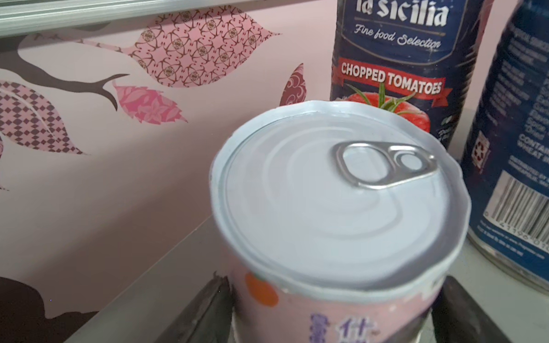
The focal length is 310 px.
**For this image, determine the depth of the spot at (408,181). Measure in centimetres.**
approximately 8.0 cm

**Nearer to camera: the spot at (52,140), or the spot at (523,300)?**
the spot at (523,300)

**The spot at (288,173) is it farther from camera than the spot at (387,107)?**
no

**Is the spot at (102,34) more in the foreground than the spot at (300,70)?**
yes

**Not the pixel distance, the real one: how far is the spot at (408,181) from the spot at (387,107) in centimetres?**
approximately 6.4 cm

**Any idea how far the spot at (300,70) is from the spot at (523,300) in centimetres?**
approximately 38.1 cm

